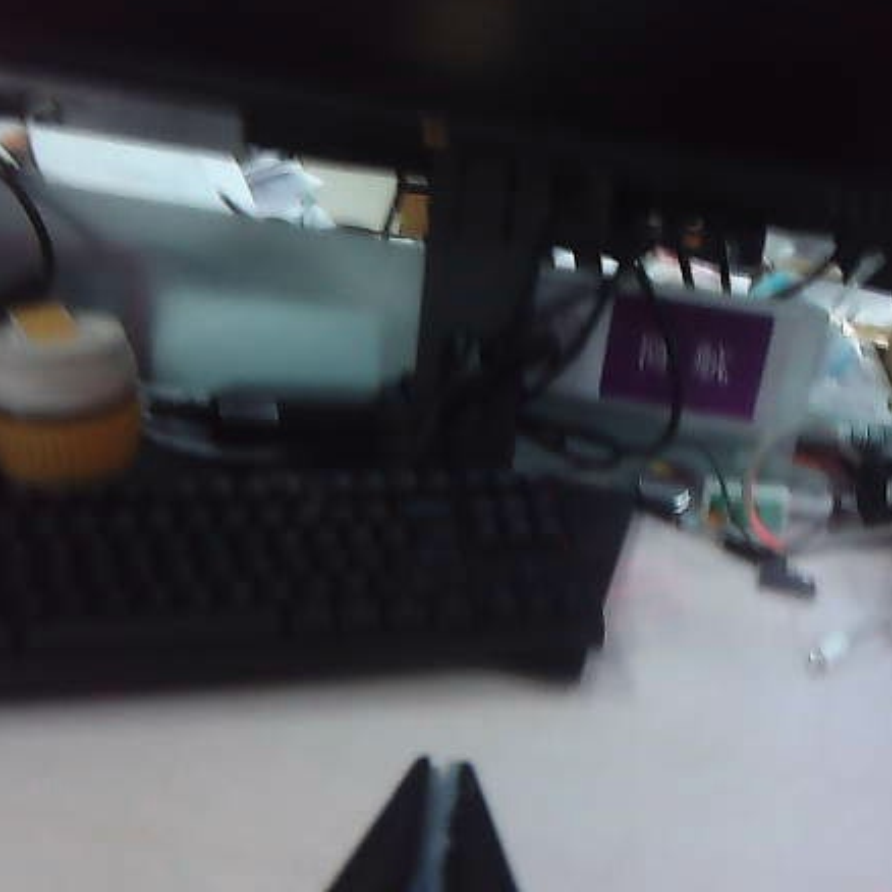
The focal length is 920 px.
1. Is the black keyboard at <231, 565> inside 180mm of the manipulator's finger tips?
Nope.
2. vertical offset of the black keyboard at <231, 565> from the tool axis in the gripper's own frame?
232mm down.
